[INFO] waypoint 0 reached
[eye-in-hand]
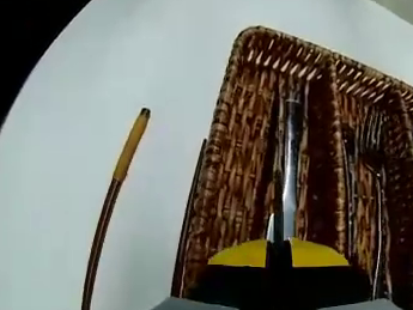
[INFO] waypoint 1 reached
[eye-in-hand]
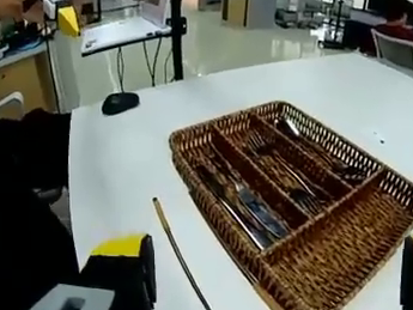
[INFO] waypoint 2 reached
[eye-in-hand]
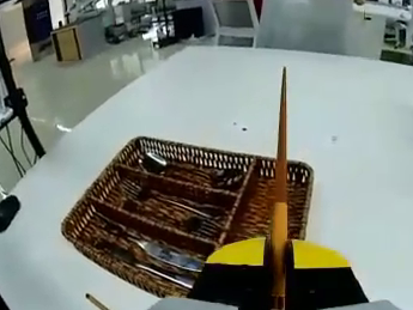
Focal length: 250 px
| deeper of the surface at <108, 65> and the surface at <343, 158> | the surface at <108, 65> |
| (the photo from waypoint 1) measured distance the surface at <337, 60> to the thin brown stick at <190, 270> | 96 cm |
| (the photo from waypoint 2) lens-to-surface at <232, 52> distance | 99 cm |
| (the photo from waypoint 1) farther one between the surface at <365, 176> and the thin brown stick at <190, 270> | the surface at <365, 176> |
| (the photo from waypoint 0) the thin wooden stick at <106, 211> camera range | 17 cm |
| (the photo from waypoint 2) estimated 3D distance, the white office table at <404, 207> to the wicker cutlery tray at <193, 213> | 35 cm |
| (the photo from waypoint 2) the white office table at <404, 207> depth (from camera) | 31 cm |
